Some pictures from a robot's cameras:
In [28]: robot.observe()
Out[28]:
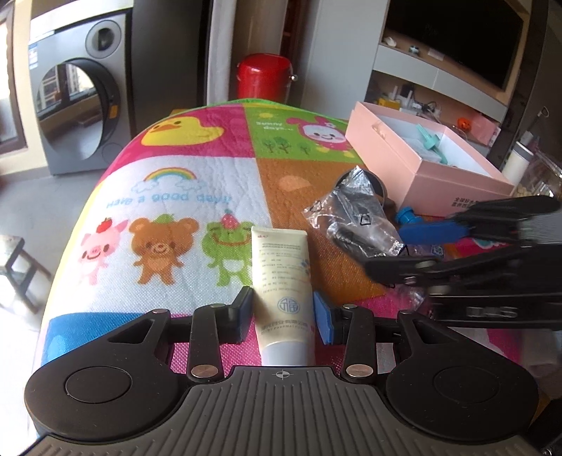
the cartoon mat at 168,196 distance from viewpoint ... 0.227 m
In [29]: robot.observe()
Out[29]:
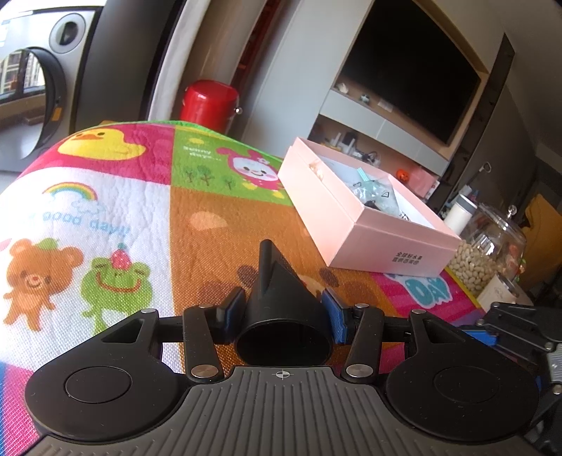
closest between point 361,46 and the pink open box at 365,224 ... the pink open box at 365,224
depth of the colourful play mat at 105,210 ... 0.176 m
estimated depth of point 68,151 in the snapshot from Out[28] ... 0.972 m
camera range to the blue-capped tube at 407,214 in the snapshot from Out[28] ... 0.233 m
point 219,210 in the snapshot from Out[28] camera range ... 0.226 m
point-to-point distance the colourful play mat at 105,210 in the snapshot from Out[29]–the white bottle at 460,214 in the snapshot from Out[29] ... 0.758 m
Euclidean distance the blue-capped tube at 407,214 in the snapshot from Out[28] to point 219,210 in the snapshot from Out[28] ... 0.176 m
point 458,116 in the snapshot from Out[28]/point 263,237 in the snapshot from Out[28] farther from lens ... point 458,116 in the snapshot from Out[28]
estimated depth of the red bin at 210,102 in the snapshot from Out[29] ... 0.982 m
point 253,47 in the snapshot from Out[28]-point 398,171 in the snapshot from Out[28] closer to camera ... point 398,171 in the snapshot from Out[28]
